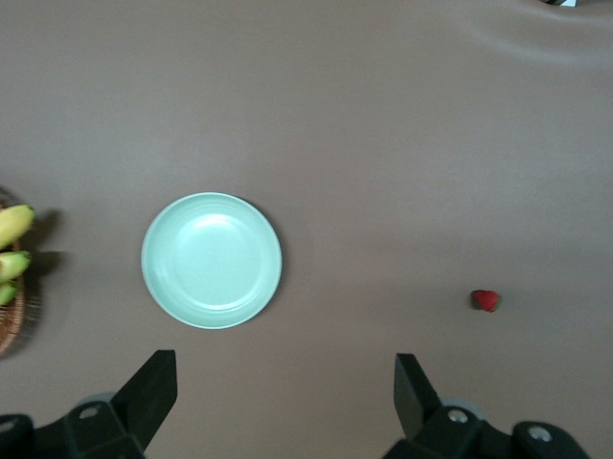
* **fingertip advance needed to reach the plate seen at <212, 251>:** 0.386 metres
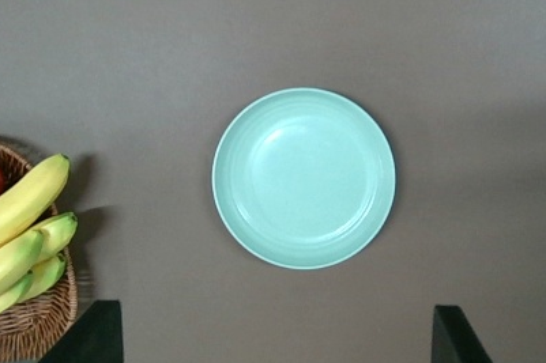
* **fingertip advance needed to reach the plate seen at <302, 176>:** 0.425 metres
